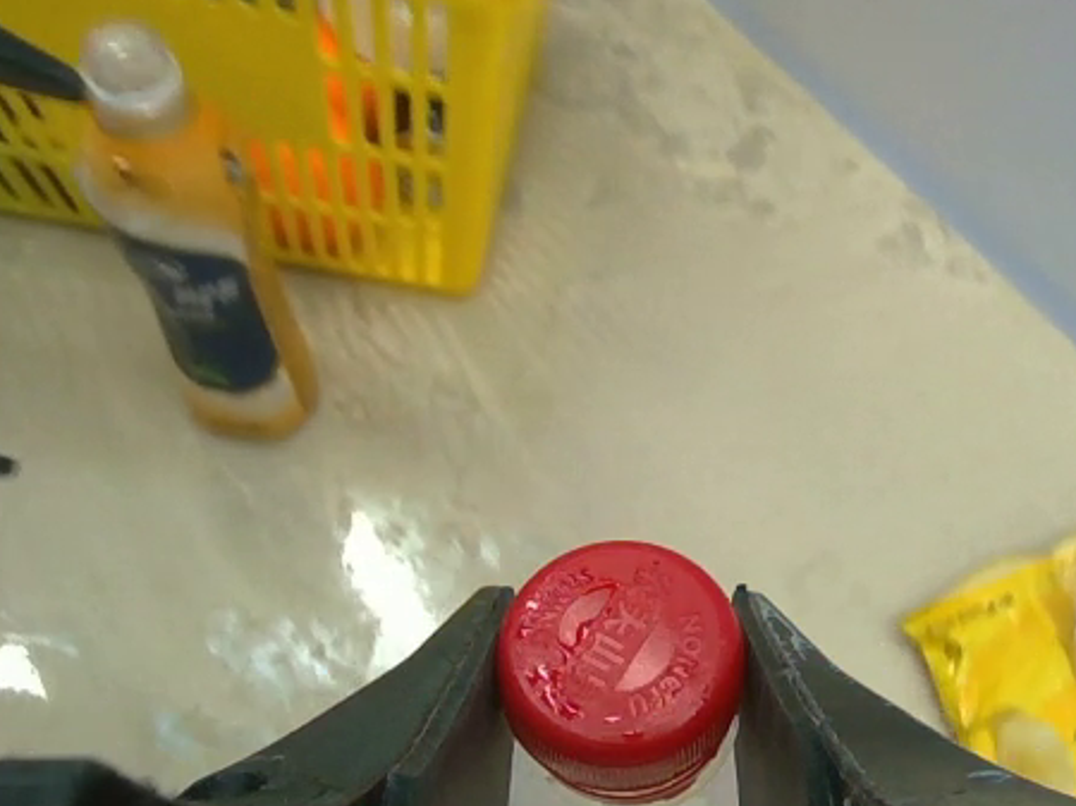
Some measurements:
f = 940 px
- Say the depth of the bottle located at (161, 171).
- Roughly 13.4in.
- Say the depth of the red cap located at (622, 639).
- Roughly 4.6in.
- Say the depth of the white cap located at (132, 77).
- Roughly 12.7in.
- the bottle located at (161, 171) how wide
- Roughly 2.2in.
